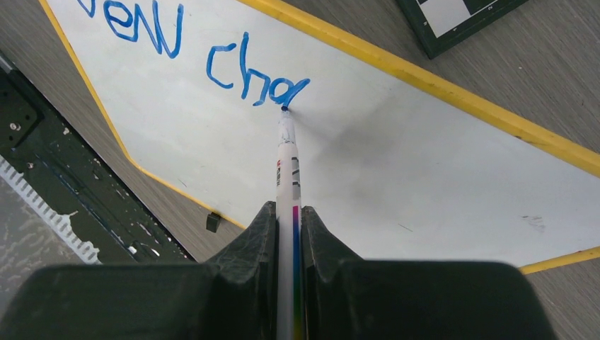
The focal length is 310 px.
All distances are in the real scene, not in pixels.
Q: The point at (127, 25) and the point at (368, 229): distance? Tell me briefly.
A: About 0.207 m.
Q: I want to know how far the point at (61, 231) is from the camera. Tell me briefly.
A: Approximately 0.423 m.
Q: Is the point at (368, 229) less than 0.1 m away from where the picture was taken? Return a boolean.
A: false
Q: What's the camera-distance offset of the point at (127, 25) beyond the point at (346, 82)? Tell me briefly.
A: Estimated 0.037 m.
